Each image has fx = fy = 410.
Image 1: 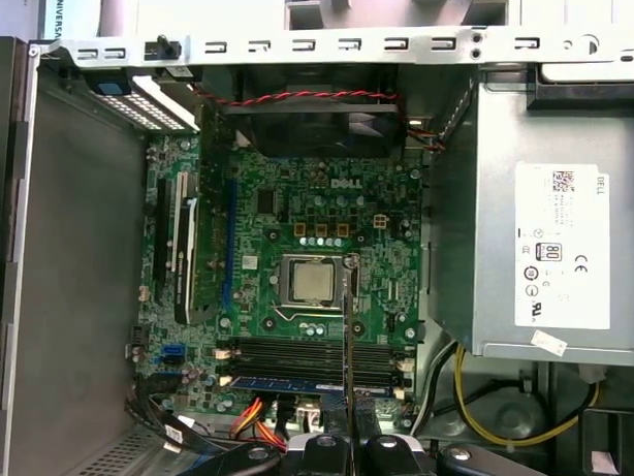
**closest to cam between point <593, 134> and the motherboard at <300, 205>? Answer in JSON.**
{"answer": "point <593, 134>"}

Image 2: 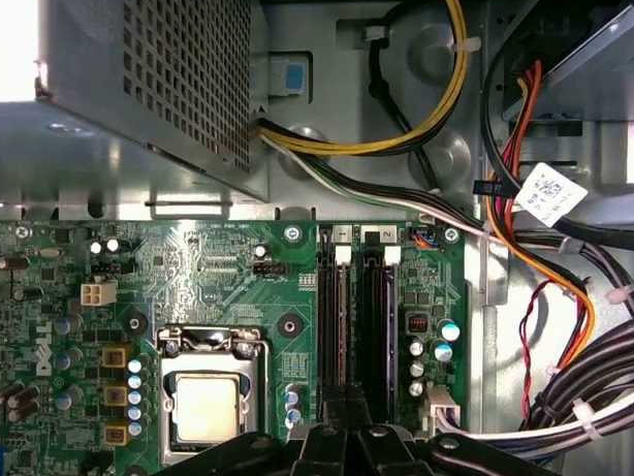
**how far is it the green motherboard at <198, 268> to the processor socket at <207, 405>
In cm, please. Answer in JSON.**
{"answer_cm": 6.3}

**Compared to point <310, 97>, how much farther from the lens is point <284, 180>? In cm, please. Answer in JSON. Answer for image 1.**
{"answer_cm": 14.7}

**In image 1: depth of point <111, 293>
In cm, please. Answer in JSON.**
{"answer_cm": 32.8}

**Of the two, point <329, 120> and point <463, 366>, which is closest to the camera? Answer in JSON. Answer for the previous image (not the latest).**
{"answer": "point <329, 120>"}

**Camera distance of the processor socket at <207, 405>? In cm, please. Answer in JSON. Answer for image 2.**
{"answer_cm": 18.8}

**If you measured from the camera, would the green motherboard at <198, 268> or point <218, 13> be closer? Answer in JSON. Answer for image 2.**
{"answer": "point <218, 13>"}

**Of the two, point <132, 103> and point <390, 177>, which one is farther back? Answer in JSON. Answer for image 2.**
{"answer": "point <390, 177>"}

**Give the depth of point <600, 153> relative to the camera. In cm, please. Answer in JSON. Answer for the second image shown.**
{"answer_cm": 18.7}

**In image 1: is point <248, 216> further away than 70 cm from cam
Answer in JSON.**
{"answer": false}

